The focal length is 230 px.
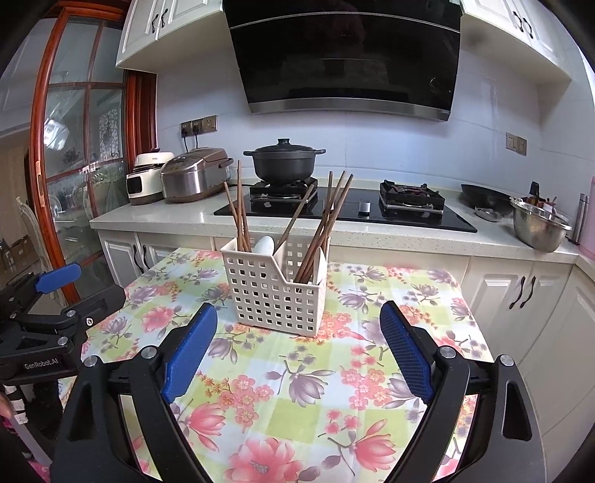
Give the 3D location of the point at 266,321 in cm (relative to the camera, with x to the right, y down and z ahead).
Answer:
(-5.3, 12.4, 36.2)

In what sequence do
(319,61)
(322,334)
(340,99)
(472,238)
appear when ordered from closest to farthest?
(322,334) → (472,238) → (319,61) → (340,99)

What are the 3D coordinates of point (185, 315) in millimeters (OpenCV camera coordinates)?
(-224, 137, 397)

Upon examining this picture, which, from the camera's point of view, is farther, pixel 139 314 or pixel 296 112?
pixel 296 112

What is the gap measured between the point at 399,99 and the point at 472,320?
857 millimetres

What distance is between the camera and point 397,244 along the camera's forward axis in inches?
20.10

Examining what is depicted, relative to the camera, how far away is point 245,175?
1.164 meters

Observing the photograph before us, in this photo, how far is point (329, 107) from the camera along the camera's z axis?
85.2 cm

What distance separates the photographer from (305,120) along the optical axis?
3.213 feet

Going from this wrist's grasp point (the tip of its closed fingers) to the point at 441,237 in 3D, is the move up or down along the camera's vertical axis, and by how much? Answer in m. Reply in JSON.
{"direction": "up", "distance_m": 0.057}

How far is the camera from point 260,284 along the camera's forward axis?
1.083 feet

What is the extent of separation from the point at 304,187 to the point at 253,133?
554mm

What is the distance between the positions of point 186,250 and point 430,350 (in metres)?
0.727

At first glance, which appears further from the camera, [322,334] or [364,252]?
[364,252]

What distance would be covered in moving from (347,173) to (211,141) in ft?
2.490

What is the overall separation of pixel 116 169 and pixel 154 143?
14.33 inches

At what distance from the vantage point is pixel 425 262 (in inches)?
20.82

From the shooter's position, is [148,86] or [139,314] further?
[148,86]

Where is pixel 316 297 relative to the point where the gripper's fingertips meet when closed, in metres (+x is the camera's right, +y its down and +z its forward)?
(0.023, 0.035, 0.185)

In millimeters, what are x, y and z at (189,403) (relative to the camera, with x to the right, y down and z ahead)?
(-148, 213, 229)

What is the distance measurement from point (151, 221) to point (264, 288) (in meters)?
0.589

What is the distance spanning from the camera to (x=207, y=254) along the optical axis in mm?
644

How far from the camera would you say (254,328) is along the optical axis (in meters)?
0.375

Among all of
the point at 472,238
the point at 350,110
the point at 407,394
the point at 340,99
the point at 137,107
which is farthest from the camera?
the point at 137,107

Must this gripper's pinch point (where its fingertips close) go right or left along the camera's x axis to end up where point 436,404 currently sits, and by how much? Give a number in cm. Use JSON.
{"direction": "right", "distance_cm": 3.8}

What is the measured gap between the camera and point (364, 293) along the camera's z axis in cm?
46.1

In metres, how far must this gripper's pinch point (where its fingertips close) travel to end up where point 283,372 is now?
0.219
